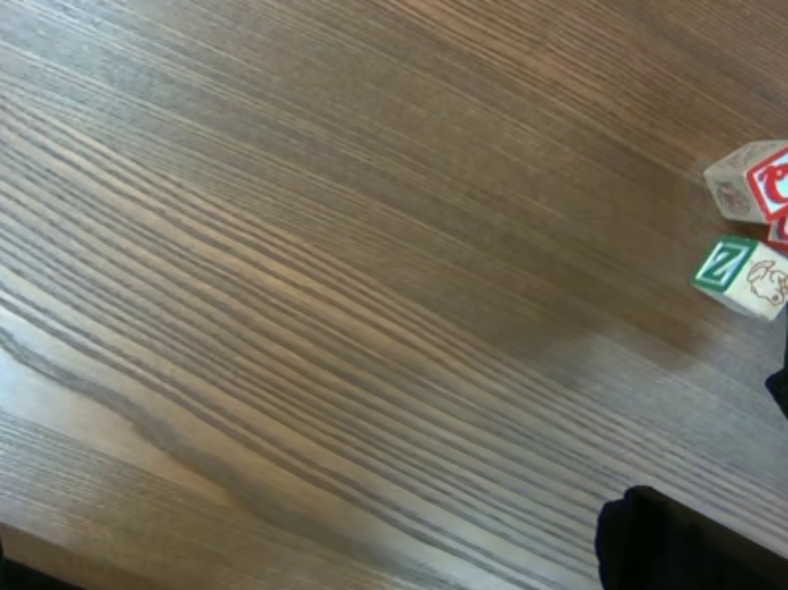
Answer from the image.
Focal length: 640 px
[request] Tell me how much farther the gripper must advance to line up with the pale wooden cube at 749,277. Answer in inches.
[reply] ~8.3 inches
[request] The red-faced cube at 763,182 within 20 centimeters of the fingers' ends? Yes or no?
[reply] no
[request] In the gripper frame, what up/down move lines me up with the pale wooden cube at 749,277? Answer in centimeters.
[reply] down by 5.6 centimeters
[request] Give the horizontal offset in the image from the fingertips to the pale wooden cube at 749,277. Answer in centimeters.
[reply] right by 21.4 centimeters
